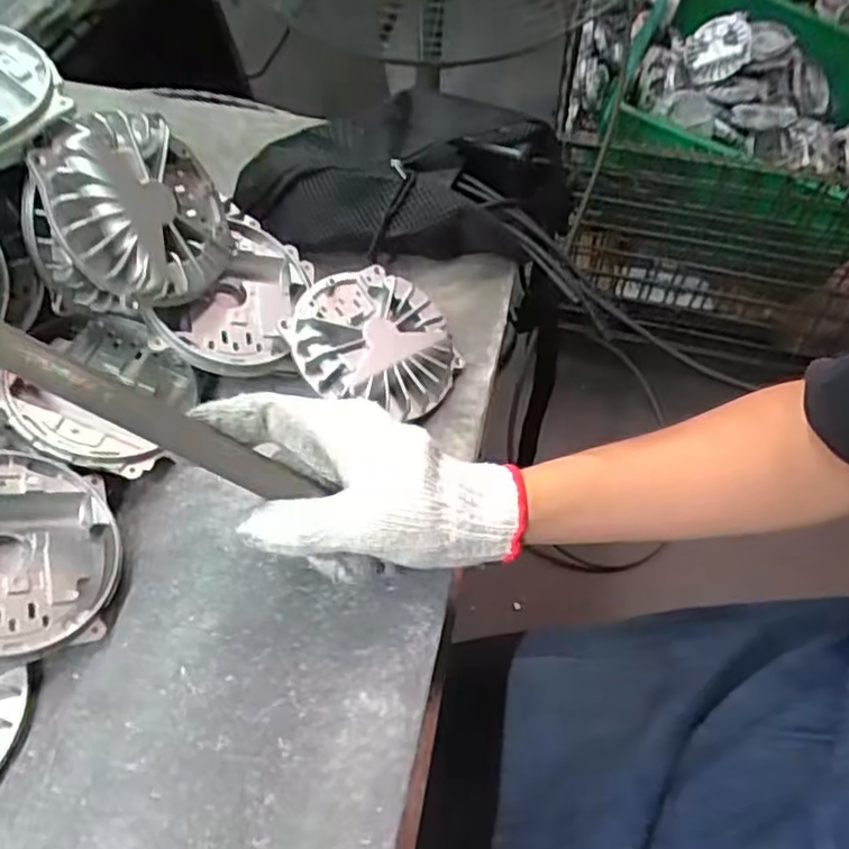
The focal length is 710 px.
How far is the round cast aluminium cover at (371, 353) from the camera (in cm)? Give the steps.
Endpoints: (311, 285), (436, 409)
Physical span ≈ 11.5 cm
Span in pixels = √((436 − 311)² + (409 − 285)²) = 176 px
Distance = focal length × physical span / span in pixels = 710 × 11.5 / 176 = 46.4 cm
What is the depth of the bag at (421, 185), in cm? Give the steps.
Endpoints: (237, 178), (569, 196)
Physical span ≈ 25.9 cm
Span in pixels = √((569 − 237)² + (196 − 178)²) = 332 px
Distance = focal length × physical span / span in pixels = 710 × 25.9 / 332 = 55.4 cm
